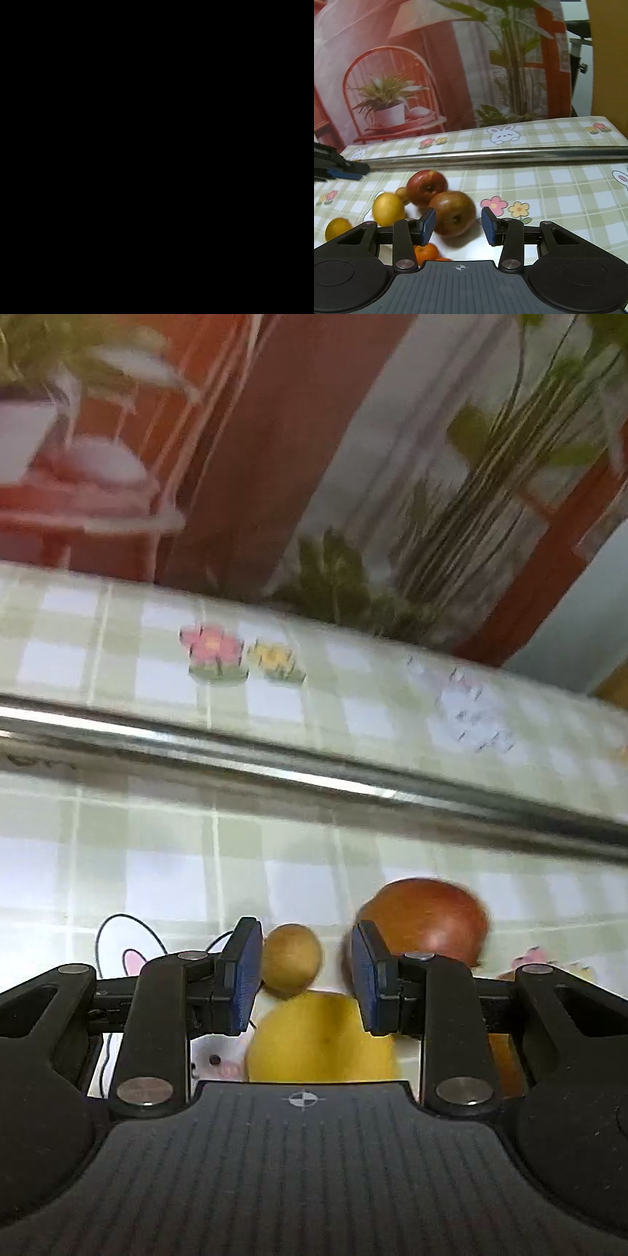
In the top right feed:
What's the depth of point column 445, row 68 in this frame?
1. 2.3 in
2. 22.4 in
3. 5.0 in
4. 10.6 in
2. 22.4 in
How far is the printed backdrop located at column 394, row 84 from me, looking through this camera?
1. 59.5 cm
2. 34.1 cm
1. 59.5 cm
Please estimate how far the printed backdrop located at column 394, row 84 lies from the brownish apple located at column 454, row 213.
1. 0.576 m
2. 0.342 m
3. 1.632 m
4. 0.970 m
1. 0.576 m
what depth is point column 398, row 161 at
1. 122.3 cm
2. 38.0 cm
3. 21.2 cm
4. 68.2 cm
2. 38.0 cm
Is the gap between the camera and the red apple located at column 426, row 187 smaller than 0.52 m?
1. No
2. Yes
2. Yes
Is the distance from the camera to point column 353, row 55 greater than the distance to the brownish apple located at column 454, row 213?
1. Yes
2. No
1. Yes
